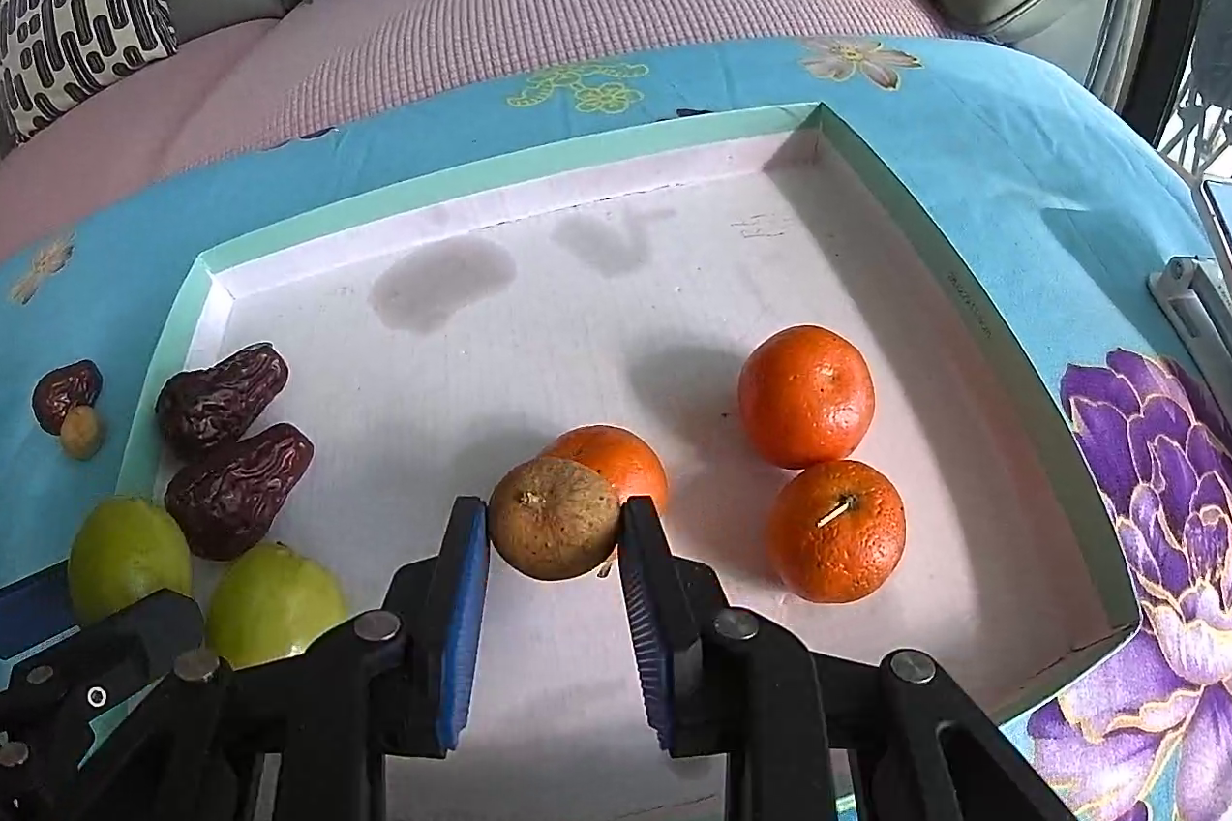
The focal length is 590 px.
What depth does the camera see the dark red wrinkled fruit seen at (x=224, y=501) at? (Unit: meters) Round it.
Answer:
Around 0.16 m.
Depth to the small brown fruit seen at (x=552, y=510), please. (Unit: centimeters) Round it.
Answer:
It's about 11 cm away.
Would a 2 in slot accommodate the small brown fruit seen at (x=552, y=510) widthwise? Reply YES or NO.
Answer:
YES
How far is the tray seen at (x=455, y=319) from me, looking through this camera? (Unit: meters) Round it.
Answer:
It's about 0.22 m away.
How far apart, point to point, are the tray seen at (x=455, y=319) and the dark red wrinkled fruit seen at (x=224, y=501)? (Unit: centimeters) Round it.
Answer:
About 10 cm, straight-line.
